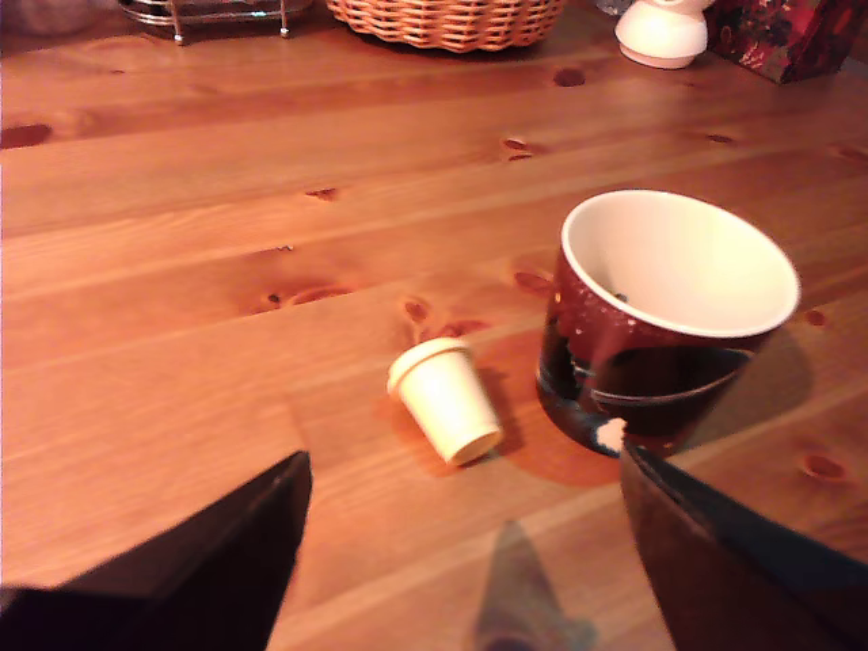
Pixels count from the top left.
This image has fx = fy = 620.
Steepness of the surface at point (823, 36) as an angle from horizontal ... 89°
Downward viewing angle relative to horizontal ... 44°
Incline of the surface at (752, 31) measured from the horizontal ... 90°
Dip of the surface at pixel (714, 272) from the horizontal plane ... 81°
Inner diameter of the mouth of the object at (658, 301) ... 0.076 metres
